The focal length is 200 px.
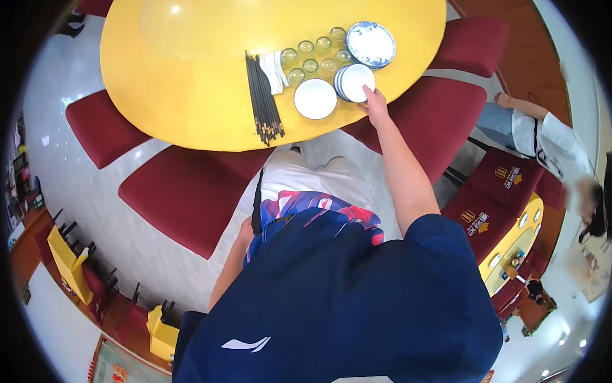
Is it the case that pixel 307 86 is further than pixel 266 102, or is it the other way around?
pixel 266 102

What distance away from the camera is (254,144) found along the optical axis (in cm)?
62.1

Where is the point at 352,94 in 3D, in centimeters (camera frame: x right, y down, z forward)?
(12.5, -26.7, 49.4)

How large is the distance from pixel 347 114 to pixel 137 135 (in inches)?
34.52

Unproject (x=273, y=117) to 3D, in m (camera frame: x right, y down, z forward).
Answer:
(-0.102, -0.229, 0.592)

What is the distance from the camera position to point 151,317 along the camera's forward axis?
5.031 feet

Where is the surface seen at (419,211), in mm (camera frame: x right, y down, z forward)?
(198, 33, 311)

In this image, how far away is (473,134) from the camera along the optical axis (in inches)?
48.50

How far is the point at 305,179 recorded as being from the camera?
1.914 feet

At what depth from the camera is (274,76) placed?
520 millimetres

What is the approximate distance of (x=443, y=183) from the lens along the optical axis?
156.7cm

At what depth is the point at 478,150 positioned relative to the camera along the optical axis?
1.48m

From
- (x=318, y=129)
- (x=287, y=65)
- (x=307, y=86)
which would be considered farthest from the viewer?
(x=318, y=129)

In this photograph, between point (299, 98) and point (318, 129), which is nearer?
point (299, 98)

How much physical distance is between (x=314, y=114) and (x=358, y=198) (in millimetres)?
278

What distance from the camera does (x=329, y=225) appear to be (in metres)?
0.38

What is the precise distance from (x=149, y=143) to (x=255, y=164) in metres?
1.11

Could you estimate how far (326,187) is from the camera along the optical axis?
0.57m

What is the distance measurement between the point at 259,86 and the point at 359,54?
1.058 ft

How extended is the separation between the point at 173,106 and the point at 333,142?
1096mm

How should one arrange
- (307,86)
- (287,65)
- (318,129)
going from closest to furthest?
(307,86) → (287,65) → (318,129)

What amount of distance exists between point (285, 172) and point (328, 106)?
23.9cm
